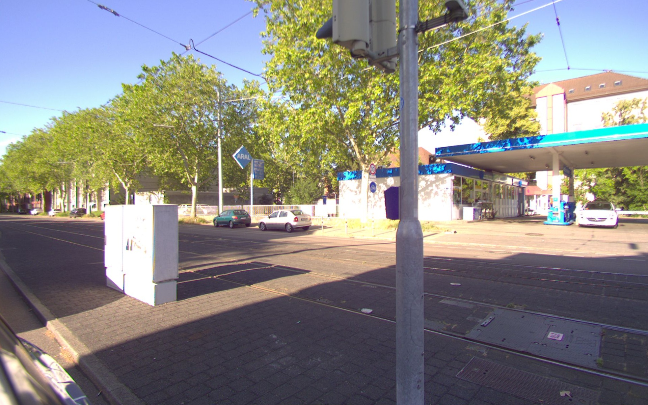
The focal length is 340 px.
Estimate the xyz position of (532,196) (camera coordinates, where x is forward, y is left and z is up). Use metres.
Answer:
(49.62, -31.50, 0.63)

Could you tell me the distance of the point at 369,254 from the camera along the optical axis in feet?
31.7

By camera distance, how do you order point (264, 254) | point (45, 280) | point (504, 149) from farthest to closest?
point (504, 149) > point (264, 254) > point (45, 280)

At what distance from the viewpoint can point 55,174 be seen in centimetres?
5799

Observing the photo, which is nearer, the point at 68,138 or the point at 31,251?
the point at 31,251

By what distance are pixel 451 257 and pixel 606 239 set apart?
32.0 feet

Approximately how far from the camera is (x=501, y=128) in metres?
48.8

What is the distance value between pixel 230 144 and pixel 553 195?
44.0 m

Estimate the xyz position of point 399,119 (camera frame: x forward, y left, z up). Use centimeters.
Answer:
(189, -45, 45)

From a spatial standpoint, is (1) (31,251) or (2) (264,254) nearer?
(2) (264,254)

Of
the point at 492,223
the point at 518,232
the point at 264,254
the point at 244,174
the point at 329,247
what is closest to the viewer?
the point at 264,254

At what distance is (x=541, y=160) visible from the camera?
83.5 ft

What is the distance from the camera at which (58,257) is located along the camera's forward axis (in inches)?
381

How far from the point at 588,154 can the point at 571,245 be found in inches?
553

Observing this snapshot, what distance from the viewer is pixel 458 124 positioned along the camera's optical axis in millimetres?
18767

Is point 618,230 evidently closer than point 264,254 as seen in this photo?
No

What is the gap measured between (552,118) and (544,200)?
12.0 meters

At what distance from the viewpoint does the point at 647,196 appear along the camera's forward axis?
35790 millimetres

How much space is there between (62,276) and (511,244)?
47.6 ft

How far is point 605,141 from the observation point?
17.8 metres

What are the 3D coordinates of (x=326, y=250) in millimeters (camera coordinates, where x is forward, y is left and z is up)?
(10612, -245, -1500)

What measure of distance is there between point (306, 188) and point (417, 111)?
32587 mm

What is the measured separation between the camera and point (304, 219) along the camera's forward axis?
69.8 feet
